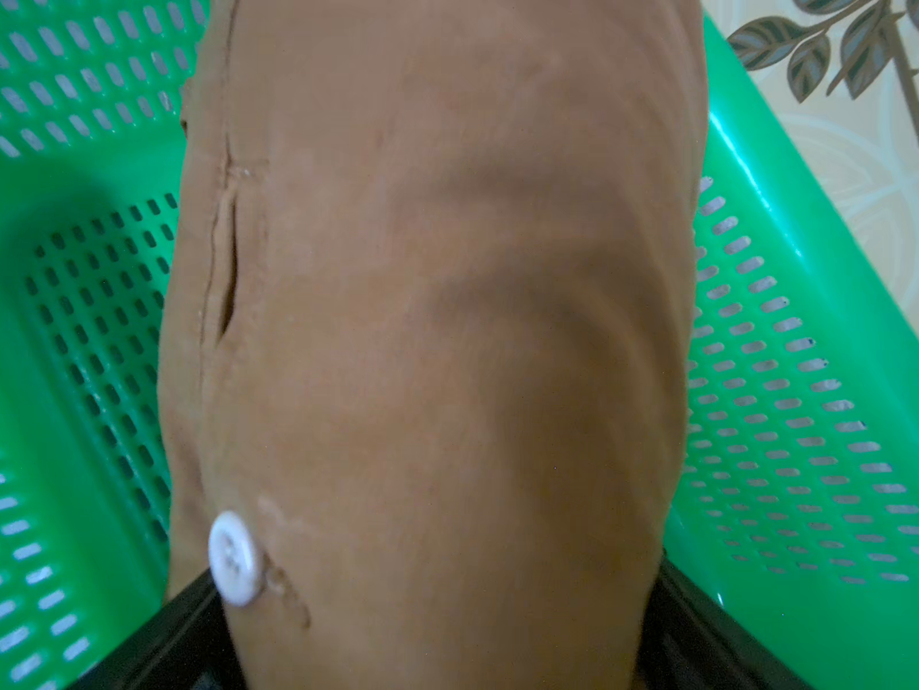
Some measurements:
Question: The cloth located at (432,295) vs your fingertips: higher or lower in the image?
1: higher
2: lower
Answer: 1: higher

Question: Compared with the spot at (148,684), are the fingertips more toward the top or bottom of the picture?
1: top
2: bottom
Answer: 1: top

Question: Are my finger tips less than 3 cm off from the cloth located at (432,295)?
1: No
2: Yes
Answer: 1: No

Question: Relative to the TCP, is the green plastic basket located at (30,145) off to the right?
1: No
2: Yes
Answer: 1: No

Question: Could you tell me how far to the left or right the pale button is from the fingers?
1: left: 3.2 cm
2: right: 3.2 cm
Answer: 1: left: 3.2 cm

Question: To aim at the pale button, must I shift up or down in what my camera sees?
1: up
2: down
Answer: 1: up

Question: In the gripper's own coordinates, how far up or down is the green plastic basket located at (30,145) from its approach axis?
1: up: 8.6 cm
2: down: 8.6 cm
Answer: 1: up: 8.6 cm

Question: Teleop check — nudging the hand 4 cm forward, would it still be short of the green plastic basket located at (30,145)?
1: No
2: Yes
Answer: 2: Yes

